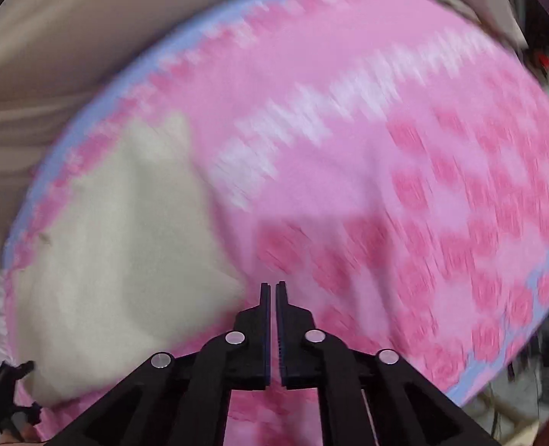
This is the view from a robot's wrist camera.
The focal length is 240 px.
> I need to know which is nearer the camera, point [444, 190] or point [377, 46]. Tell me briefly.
That would be point [444, 190].
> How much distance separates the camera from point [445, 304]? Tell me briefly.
Around 121 millimeters.
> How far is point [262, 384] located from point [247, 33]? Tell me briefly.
I'd say 417 millimeters.
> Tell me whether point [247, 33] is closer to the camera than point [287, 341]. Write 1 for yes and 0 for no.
0
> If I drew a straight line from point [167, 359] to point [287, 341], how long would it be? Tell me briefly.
approx 43 millimeters
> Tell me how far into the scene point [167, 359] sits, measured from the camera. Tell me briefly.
It's roughly 62 millimeters from the lens.
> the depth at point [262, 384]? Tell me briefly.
Approximately 61 millimeters.
